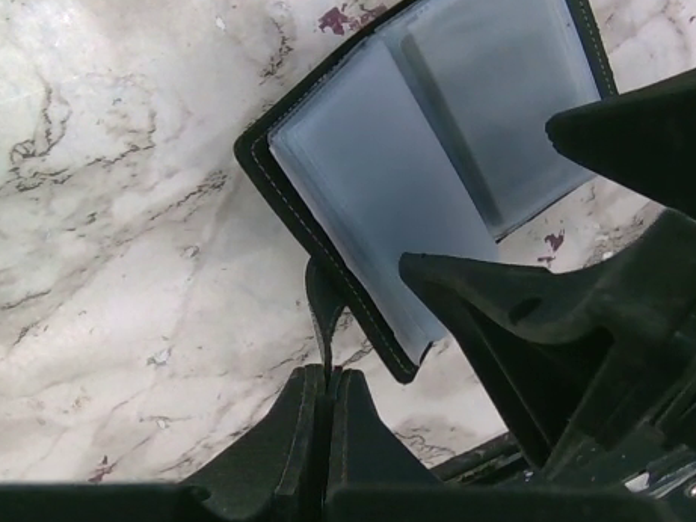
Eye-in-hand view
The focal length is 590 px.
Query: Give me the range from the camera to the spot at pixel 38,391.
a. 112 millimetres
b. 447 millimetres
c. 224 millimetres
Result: c. 224 millimetres
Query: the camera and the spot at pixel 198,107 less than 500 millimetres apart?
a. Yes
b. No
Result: a. Yes
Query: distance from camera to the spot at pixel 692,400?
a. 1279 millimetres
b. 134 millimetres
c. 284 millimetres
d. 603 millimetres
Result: b. 134 millimetres
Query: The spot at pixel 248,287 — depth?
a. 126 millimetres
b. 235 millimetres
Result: b. 235 millimetres
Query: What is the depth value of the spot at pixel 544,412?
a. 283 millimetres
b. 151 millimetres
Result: b. 151 millimetres
